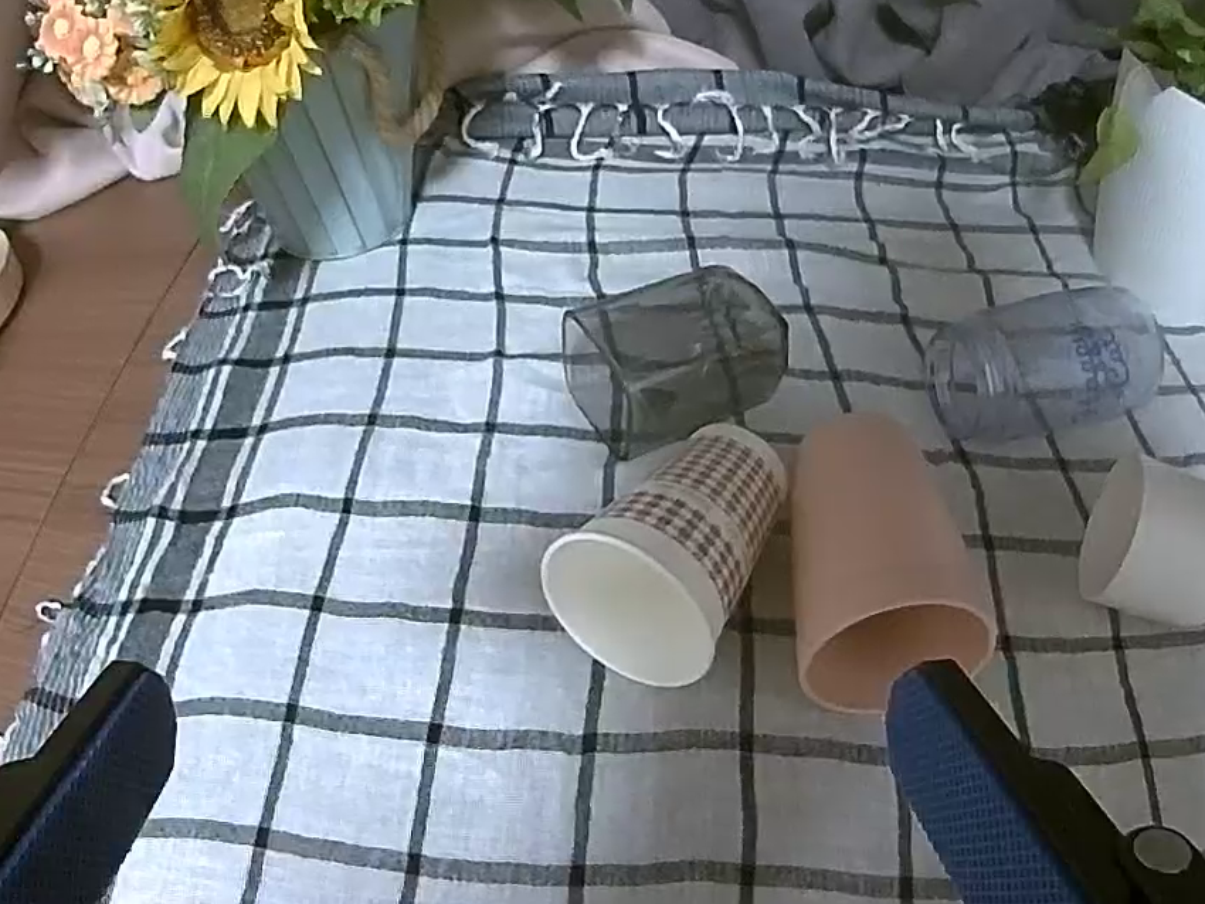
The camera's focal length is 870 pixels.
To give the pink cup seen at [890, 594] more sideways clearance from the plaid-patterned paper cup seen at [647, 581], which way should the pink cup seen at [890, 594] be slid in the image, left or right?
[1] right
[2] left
[1]
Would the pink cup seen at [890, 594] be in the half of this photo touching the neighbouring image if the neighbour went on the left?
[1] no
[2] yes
[1]
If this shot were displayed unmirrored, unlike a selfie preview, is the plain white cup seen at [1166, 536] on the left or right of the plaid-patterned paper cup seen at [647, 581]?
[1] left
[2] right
[2]
